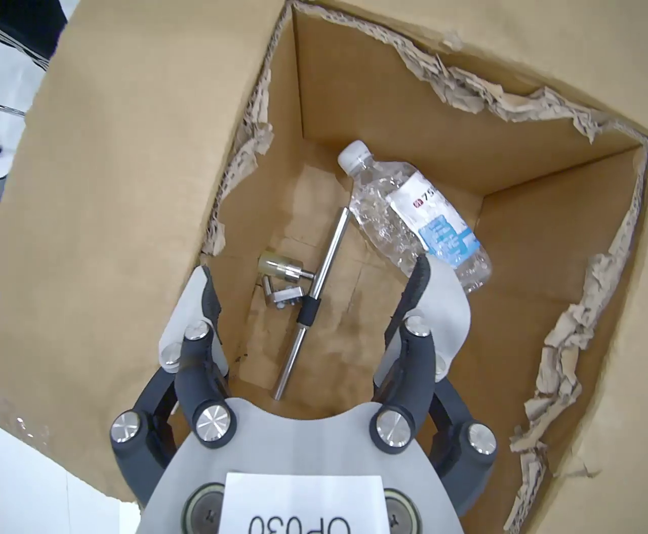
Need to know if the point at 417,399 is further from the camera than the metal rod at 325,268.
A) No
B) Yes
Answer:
A)
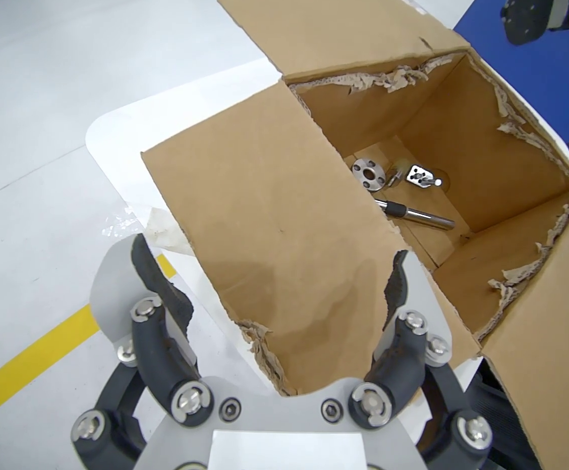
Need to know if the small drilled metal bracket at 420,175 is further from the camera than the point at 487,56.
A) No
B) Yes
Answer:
A)
